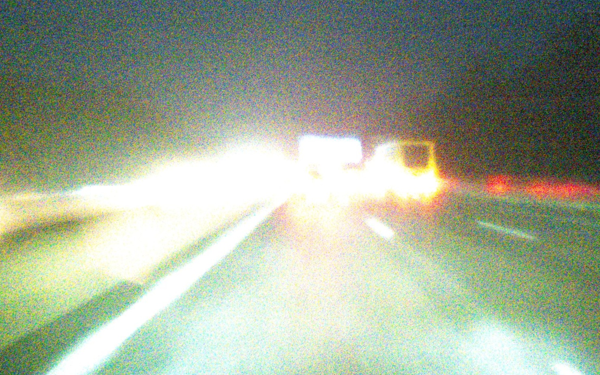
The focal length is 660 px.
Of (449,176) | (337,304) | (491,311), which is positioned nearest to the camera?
(491,311)

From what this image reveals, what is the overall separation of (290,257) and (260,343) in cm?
580

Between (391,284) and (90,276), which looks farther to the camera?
(391,284)

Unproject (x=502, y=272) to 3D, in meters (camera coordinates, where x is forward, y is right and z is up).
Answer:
(10.31, 3.22, -1.29)

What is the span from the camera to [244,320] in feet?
22.5

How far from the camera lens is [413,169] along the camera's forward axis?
47457 mm

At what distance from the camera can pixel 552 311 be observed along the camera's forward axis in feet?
24.0

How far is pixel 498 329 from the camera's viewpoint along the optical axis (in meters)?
6.63

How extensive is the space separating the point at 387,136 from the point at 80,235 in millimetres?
40388

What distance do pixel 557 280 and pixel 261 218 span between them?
14.2 metres

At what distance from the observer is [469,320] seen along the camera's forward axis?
6.82m

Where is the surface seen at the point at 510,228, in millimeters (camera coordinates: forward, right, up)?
(19168, 6233, -1165)

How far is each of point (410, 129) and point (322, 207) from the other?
20593mm

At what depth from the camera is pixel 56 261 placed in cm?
746

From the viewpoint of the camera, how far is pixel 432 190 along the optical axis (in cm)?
4748

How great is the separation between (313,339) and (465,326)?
1.63 meters

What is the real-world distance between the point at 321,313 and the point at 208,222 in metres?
10.9

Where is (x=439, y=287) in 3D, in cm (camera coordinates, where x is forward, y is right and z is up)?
(889, 190, -130)

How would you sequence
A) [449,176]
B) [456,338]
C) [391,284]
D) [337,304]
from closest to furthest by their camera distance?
1. [456,338]
2. [337,304]
3. [391,284]
4. [449,176]

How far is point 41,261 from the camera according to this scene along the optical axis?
707 centimetres

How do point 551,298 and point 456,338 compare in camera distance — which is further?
point 551,298

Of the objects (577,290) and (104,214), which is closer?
(577,290)

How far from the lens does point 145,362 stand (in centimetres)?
551
